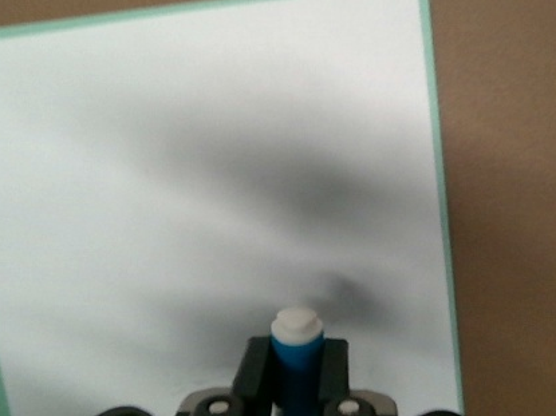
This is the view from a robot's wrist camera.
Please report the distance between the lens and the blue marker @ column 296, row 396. 15.6 cm.
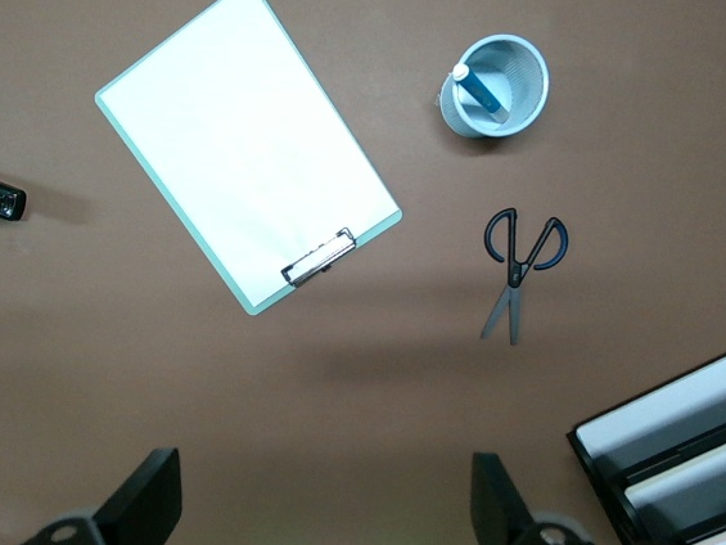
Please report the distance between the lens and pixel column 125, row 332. 61.3 cm.
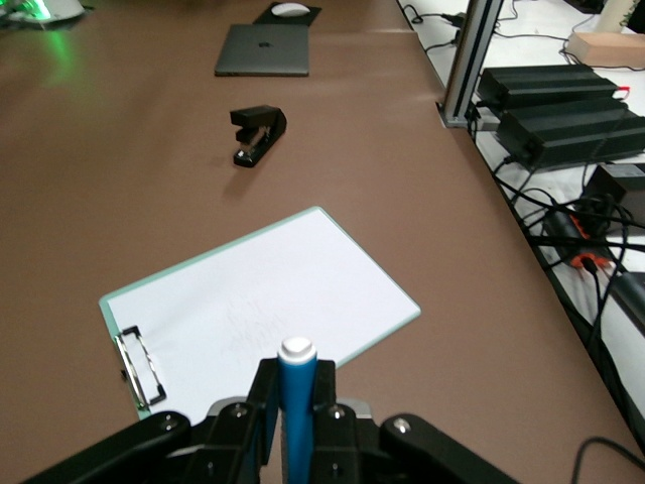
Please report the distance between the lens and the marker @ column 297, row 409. 15.2 cm.
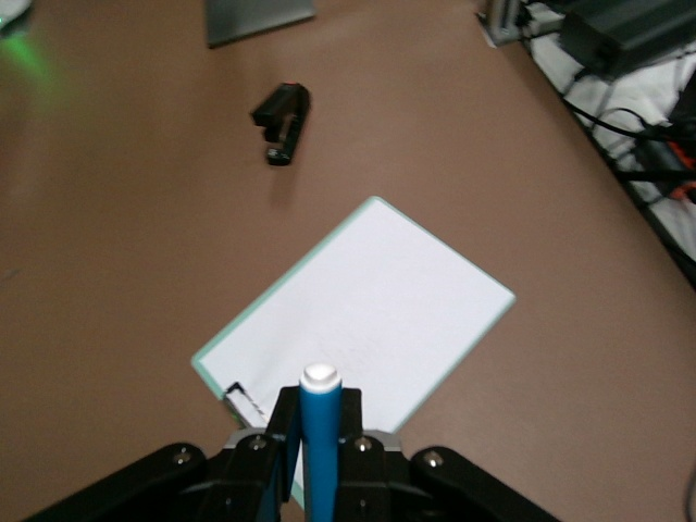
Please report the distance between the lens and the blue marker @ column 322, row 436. 15.1 cm.
